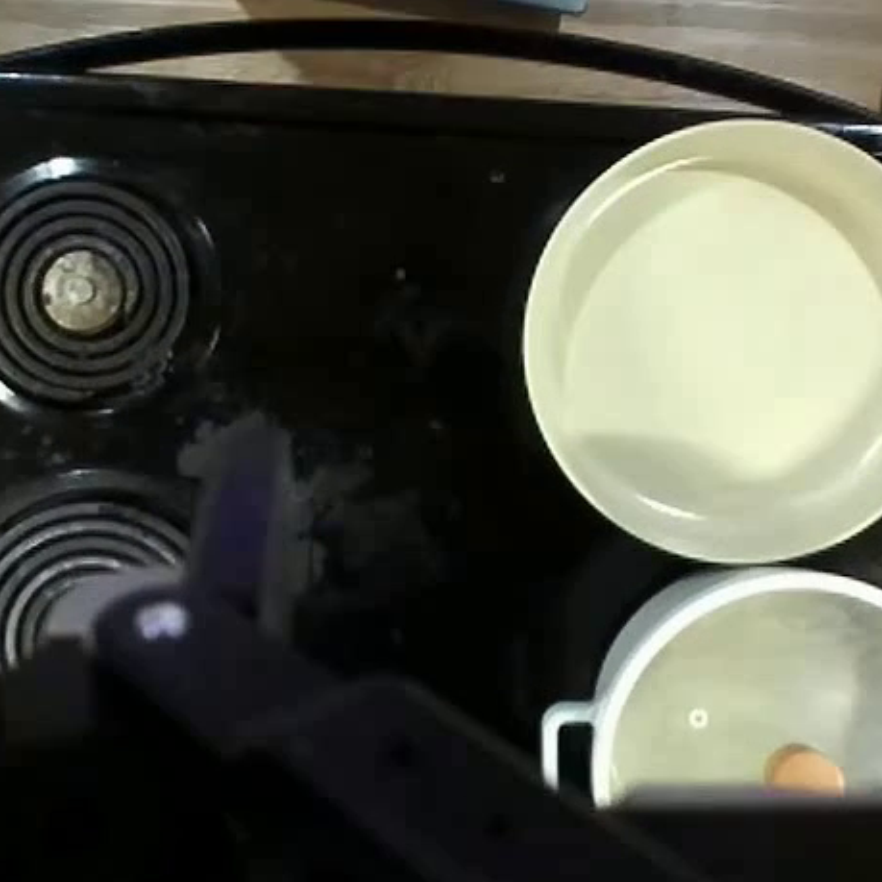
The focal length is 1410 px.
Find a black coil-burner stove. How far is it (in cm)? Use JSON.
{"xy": [367, 218], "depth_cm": 96.5}
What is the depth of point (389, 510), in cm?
97.9
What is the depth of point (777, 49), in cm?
185.1
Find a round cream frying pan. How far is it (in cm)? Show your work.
Position in the image: (740, 333)
Edge pixels: (829, 547), (847, 140)
Size in pixels = √((847 − 829)² + (547 − 140)²) = 407 px
True size ≈ 26.7 cm
Distance from the camera = focal length × true size ÷ size in pixels = 1410 × 26.7 ÷ 407 = 92.5 cm
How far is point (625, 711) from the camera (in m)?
0.869
